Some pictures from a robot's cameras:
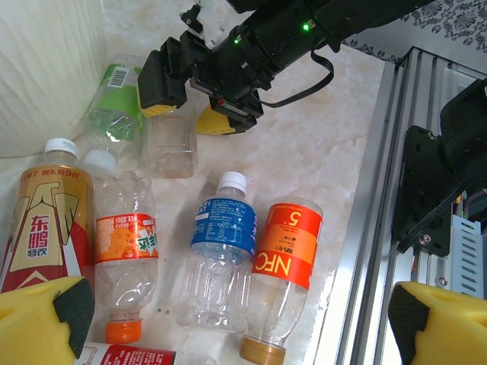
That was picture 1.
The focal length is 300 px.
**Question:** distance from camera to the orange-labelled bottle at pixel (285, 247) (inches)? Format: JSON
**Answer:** {"estimate_in": 11.1}

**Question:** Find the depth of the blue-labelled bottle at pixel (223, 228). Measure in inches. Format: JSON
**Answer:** {"estimate_in": 11.0}

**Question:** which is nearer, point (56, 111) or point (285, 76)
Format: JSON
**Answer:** {"estimate": "point (56, 111)"}

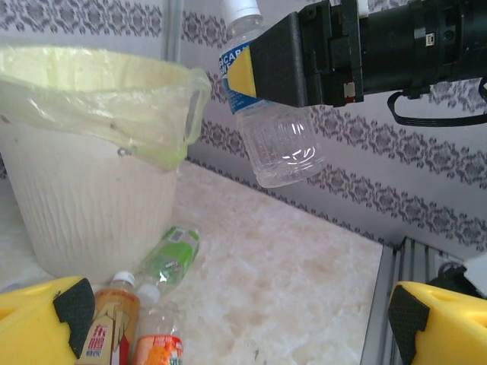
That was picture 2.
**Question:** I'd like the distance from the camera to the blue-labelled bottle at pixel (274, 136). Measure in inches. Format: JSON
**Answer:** {"estimate_in": 9.5}

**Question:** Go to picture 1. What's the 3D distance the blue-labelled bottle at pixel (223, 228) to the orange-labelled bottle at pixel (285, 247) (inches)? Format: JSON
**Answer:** {"estimate_in": 2.4}

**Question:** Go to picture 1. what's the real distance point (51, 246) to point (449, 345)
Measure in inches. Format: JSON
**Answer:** {"estimate_in": 10.6}

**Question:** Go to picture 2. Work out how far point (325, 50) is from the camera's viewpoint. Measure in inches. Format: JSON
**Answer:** {"estimate_in": 7.5}

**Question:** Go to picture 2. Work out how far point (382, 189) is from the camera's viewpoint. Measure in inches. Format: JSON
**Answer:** {"estimate_in": 27.2}

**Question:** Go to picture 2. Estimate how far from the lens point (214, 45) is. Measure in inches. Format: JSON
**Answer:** {"estimate_in": 30.3}

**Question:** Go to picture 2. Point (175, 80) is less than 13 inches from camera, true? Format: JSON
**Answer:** {"estimate": false}

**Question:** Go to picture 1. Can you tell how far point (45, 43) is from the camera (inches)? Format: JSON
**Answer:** {"estimate_in": 10.2}

